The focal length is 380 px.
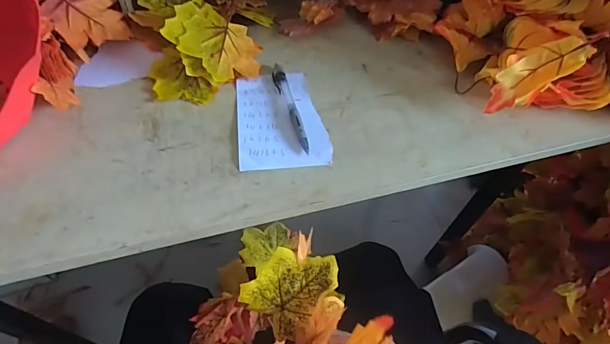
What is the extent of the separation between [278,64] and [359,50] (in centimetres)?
11.2

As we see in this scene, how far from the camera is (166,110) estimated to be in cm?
41.9

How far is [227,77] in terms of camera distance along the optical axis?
1.410 feet

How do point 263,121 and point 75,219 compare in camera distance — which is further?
point 263,121

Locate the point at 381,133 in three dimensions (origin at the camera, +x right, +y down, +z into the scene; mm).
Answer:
(84, -43, 416)

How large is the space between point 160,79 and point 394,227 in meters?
0.91

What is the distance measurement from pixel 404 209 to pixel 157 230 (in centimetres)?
93.1

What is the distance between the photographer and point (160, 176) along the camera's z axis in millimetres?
374

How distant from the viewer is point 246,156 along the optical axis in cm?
38.5

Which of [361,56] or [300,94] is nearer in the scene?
[300,94]

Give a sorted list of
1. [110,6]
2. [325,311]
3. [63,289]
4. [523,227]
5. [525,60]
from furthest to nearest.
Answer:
[63,289], [523,227], [110,6], [525,60], [325,311]

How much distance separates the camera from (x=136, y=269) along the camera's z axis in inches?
42.10

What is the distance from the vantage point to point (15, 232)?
33.2cm

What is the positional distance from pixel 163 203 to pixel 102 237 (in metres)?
0.06

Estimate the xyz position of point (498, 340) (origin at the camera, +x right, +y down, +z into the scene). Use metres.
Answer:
(0.242, 0.210, 0.473)

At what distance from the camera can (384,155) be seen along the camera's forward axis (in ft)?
1.30

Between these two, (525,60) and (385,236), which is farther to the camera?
(385,236)

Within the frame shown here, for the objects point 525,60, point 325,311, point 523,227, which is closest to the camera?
point 325,311

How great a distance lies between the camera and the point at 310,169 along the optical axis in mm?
383

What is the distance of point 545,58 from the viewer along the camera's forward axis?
0.38 m

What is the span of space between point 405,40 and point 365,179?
23.8cm

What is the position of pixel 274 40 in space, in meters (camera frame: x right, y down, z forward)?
(-0.040, -0.170, 0.495)

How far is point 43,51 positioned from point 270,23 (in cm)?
25.3
